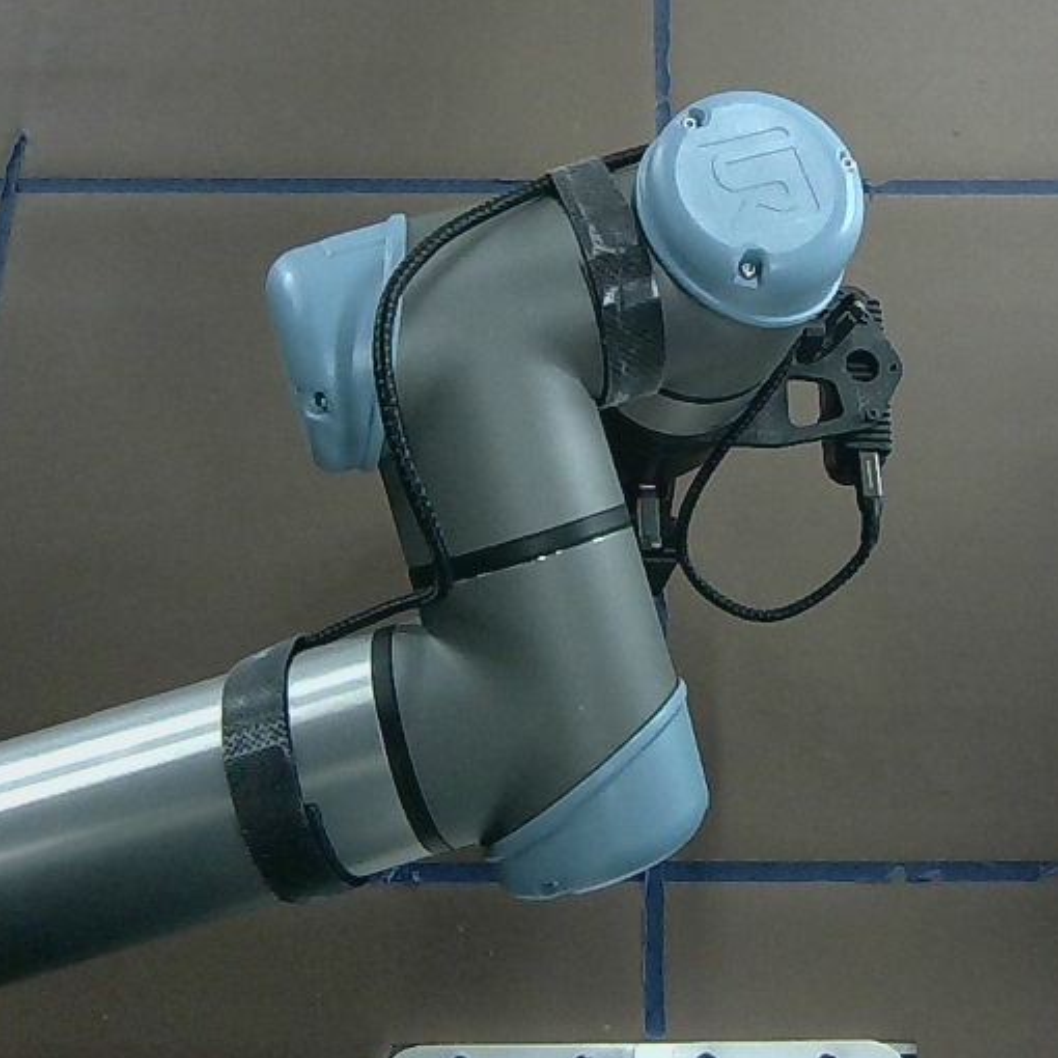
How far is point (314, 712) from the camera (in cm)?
44.9
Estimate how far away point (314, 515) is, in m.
0.82
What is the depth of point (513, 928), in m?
0.74
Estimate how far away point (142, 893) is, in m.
0.44
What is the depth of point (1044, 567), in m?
0.82
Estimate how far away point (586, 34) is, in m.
0.94
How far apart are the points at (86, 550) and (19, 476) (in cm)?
6.0
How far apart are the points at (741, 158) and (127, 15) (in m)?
0.62
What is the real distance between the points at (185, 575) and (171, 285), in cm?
17.8
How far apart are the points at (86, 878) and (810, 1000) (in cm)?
42.0
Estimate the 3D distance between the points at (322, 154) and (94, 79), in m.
0.16
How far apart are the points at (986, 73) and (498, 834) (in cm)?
63.1
